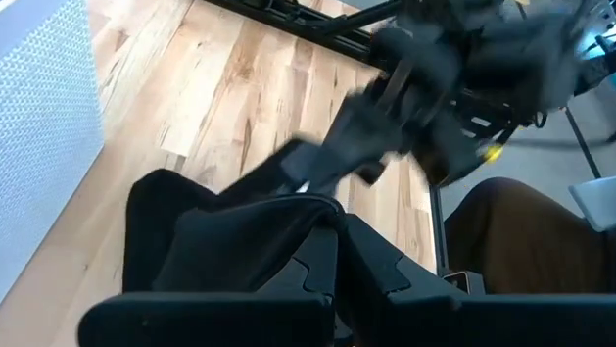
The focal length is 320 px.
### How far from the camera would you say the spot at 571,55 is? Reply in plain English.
The depth is 23.6 cm.

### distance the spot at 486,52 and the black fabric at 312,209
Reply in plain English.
About 22.7 cm, straight-line.

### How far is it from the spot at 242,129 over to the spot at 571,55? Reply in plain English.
It comes to 36.5 cm.

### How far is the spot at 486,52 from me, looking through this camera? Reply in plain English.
It's 25.0 cm away.

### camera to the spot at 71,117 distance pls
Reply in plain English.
Maybe 27.9 cm.

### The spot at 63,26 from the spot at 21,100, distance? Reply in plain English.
Roughly 6.0 cm in a straight line.

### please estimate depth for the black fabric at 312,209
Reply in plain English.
That's 10.8 cm.

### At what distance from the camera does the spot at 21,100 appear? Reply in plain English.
Maybe 20.8 cm.

